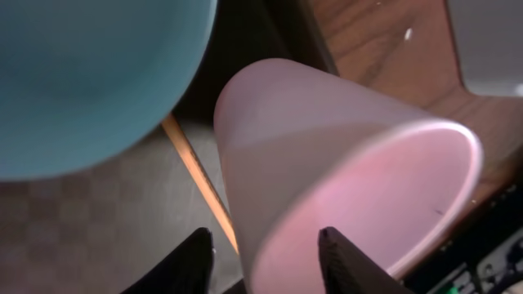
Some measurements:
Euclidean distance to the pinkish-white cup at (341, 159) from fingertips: 5 centimeters
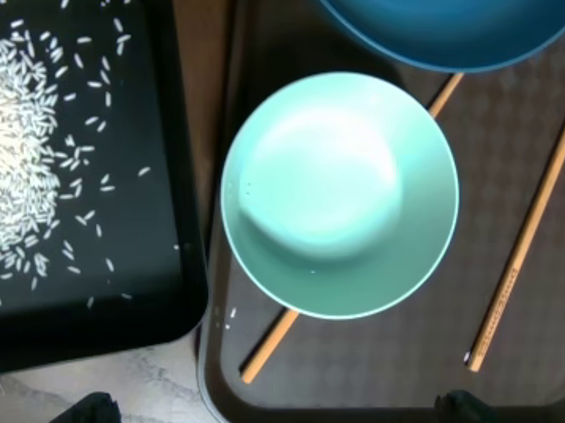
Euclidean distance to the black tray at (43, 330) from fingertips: 21 centimeters
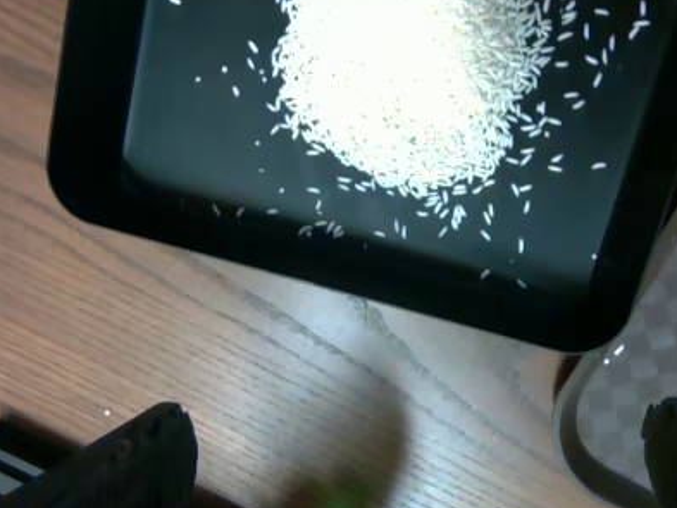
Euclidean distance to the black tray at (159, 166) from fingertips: 24 centimeters
